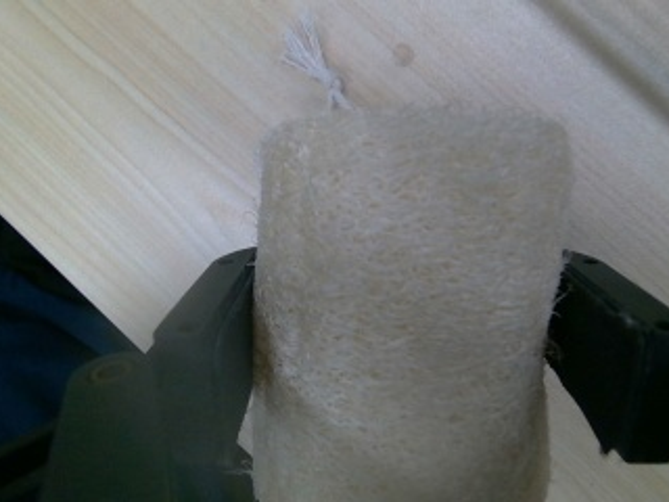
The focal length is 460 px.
Operator: What depth does the camera see the spot at x=454, y=321 at?
A. 1.3in
B. 2.7in
Robot: B. 2.7in
Operator: The spot at x=492, y=151 is how far from the camera?
A. 6.0in
B. 2.6in
C. 1.7in
D. 3.9in
Robot: B. 2.6in
Operator: How far is the spot at x=373, y=147 located from the spot at x=440, y=166?
A. 0.4in
B. 0.9in
Robot: A. 0.4in
Operator: How far does the spot at x=109, y=339 lie from the point of view of this shot?
A. 21.7in
B. 42.6in
C. 11.1in
D. 83.5in
Robot: C. 11.1in
